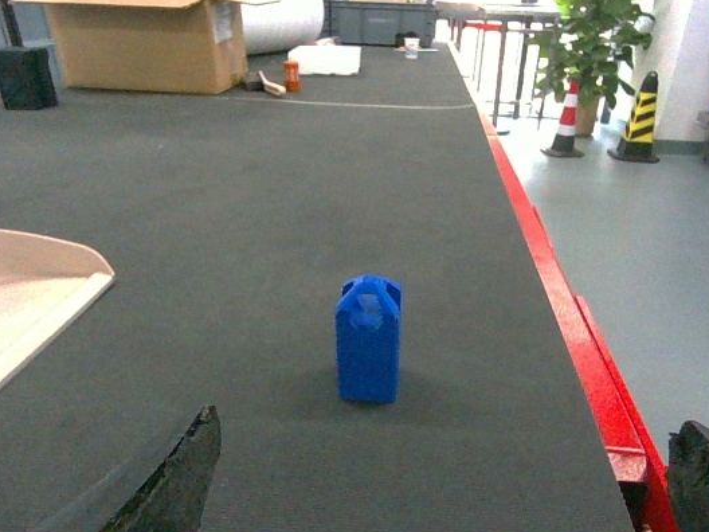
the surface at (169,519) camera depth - 79 mm
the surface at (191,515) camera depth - 88 mm
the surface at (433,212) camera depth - 789 mm
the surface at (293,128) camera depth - 1223 mm
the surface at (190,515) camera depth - 87 mm
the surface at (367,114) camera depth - 1369 mm
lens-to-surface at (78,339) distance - 500 mm
